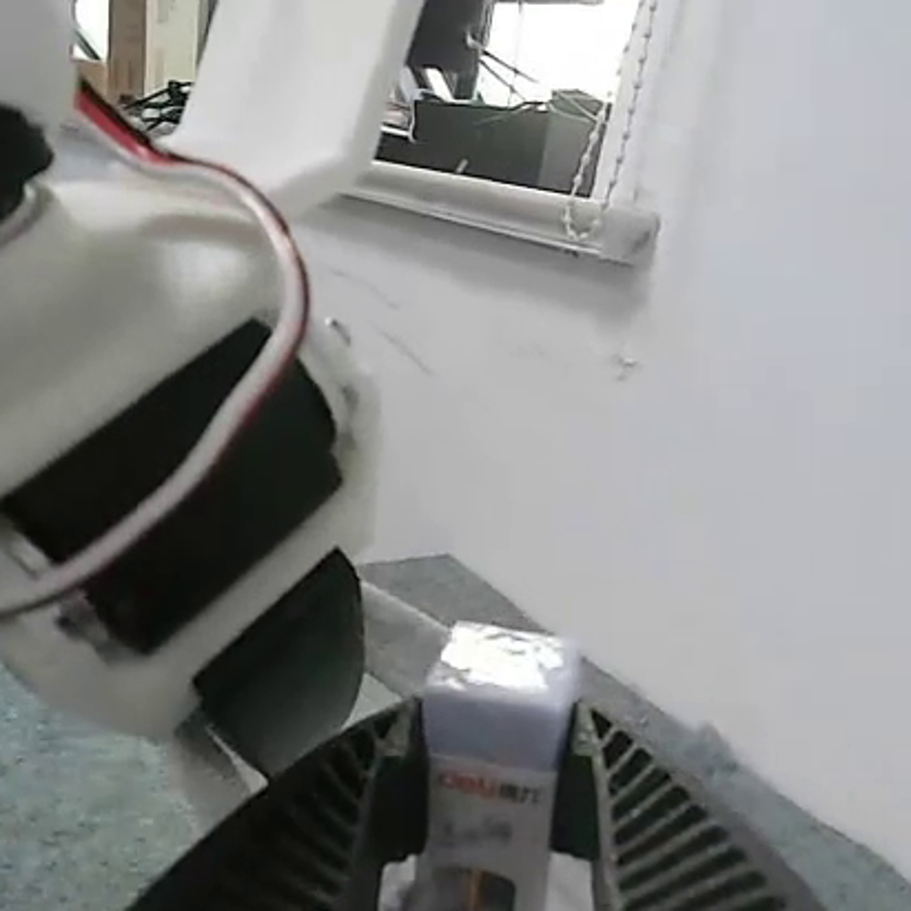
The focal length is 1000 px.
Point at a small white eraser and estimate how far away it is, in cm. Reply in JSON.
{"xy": [499, 692], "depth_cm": 12.2}
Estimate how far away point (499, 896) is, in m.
0.130
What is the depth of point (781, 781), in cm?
50.9
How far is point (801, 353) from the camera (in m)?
0.495
